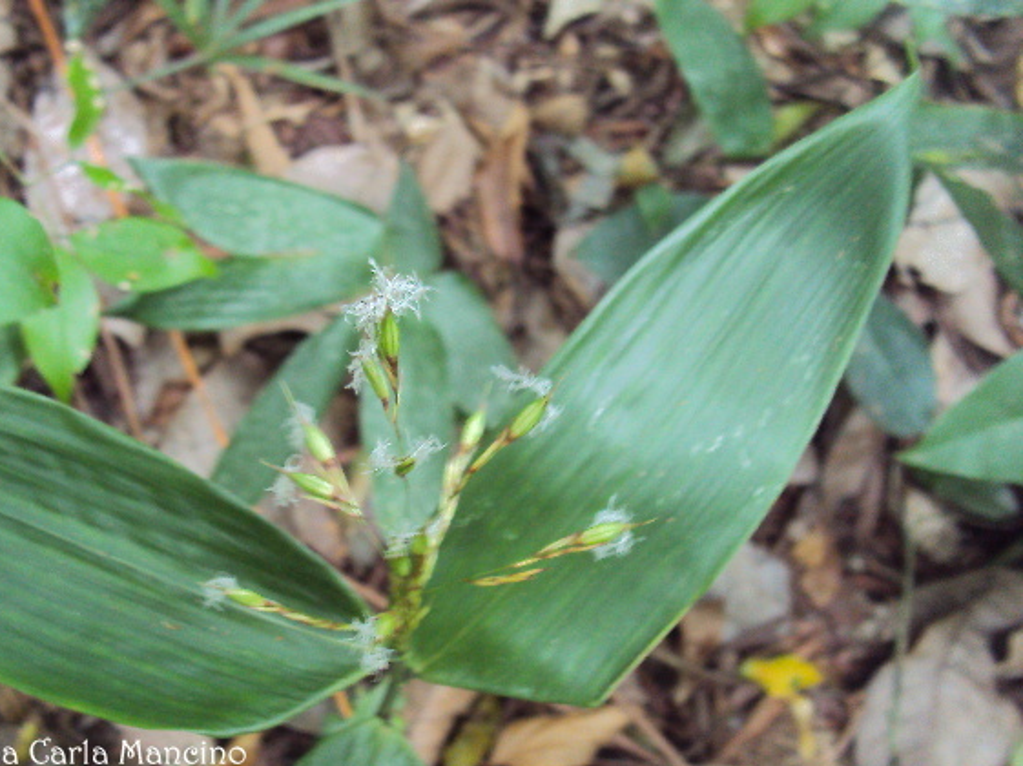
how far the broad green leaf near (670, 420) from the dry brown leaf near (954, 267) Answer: approx. 6.7 in
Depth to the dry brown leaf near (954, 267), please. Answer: approx. 14.5 in
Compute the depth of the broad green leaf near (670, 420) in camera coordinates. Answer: approx. 9.8 in
